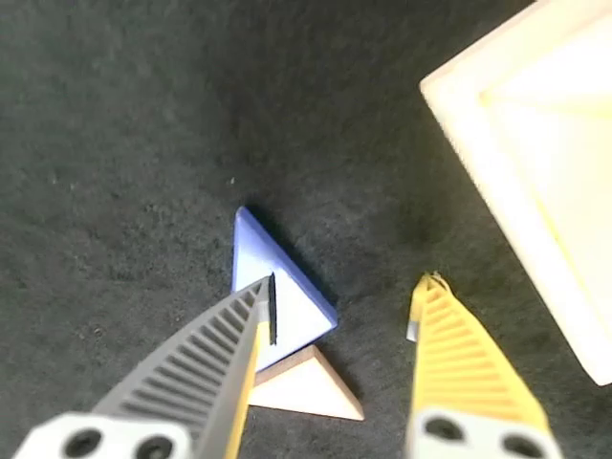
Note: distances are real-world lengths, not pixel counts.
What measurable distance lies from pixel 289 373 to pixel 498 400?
0.243 ft

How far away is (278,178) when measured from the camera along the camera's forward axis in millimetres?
124

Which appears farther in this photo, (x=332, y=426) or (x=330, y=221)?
(x=332, y=426)

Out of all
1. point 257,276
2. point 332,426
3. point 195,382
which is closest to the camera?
point 195,382

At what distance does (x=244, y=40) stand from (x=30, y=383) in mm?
141

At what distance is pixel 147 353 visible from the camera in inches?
5.90

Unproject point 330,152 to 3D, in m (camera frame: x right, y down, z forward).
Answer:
(0.009, -0.020, 0.120)

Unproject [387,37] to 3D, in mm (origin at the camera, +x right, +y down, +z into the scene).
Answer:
(23, -46, 108)

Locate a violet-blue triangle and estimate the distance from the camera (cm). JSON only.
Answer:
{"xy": [282, 288], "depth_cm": 13.3}

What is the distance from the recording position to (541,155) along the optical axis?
11.6cm

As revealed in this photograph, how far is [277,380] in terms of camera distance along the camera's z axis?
0.471 feet

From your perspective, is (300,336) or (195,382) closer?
(195,382)

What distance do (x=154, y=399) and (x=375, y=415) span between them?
0.101m

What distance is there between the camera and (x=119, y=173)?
0.124m

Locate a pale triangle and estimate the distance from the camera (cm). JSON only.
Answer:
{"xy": [306, 387], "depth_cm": 14.5}

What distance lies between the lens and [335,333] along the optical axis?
14.4 centimetres

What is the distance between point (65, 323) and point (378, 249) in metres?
0.106

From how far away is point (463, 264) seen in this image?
133mm

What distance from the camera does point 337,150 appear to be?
0.393 feet
